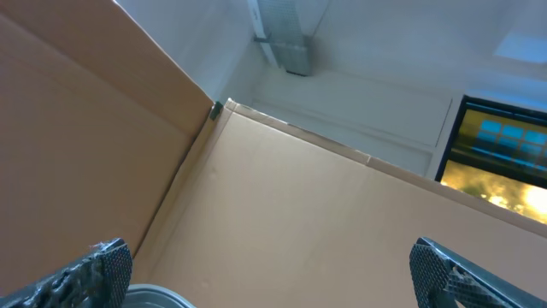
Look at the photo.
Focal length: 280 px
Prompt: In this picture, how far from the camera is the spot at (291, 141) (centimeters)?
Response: I'd estimate 88.2cm.

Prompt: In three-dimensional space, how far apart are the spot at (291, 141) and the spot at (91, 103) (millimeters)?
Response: I get 540mm.

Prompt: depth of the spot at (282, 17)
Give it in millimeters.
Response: Its depth is about 2356mm.

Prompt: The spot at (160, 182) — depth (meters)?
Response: Close to 0.805m.

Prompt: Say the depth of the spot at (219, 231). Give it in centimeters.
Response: It's 84.9cm away.

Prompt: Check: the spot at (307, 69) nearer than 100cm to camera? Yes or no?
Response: no

